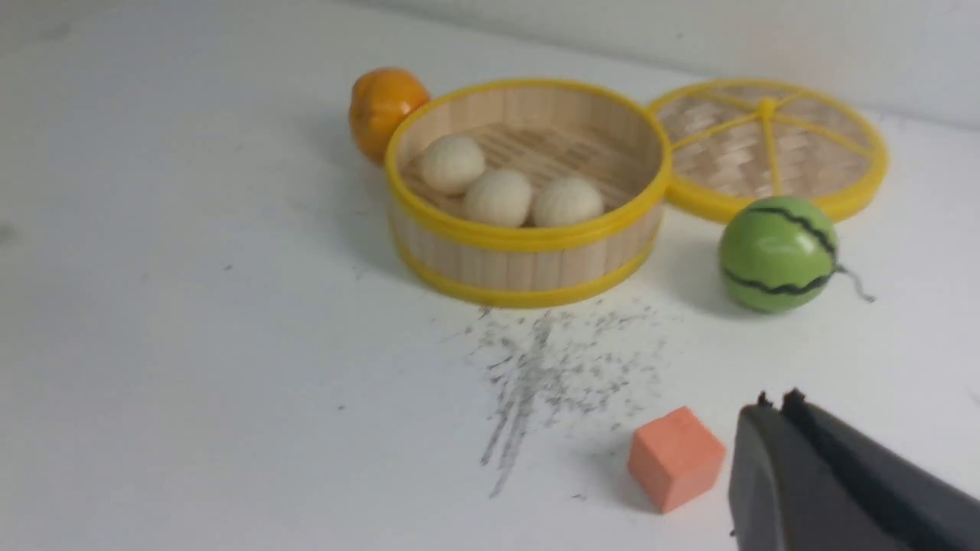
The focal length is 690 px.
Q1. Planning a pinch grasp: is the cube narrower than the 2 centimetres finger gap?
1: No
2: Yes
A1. 1

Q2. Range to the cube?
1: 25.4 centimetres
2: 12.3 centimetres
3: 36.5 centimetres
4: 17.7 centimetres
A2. 3

